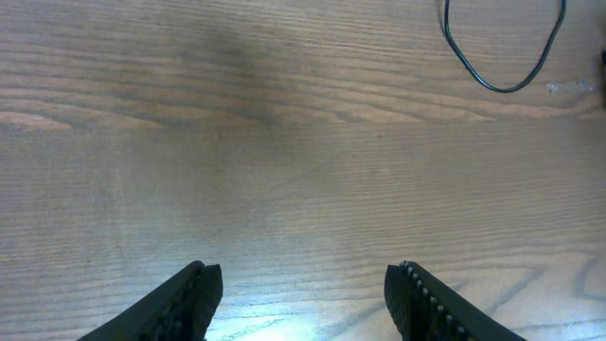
Query: farther from camera: the surface at (100, 199) or the surface at (482, 179)? Tell me briefly.
Result: The surface at (482, 179) lies farther out.
Query: Out of the surface at (520, 170) and the surface at (258, 21), which is closer in? Tell me briefly.
Result: The nearer one is the surface at (258, 21).
Query: What is the true 3D distance from the surface at (78, 220) to the surface at (482, 179)? A rough figure will do. Tell me briefly.
Result: Roughly 16 in in a straight line.
Query: Taking depth into account, what's the distance between the surface at (279, 212) and the surface at (300, 104)? A rough figure will do. Tell me briefly.
Result: Roughly 4 in.
